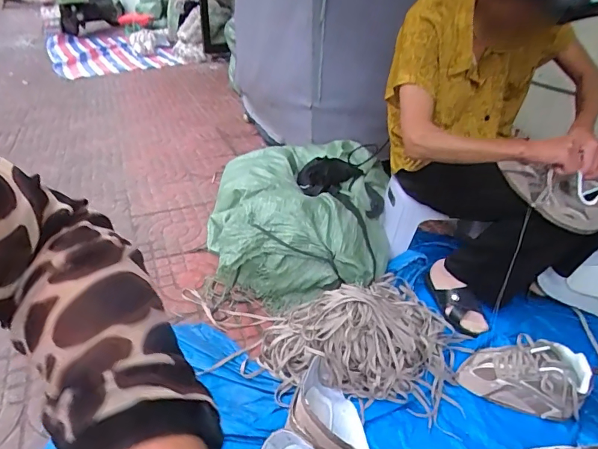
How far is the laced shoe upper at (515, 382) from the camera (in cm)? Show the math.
Endpoints: (470, 355), (590, 393)
Physical span ≈ 25.9 cm
Apparent span = sqrt((590 - 470)^2 + (393 - 355)^2) = 126 px
Focal length ≈ 420 px
Depth = focal length * physical span / apparent span = 420 * 25.9 / 126 = 86.3 cm
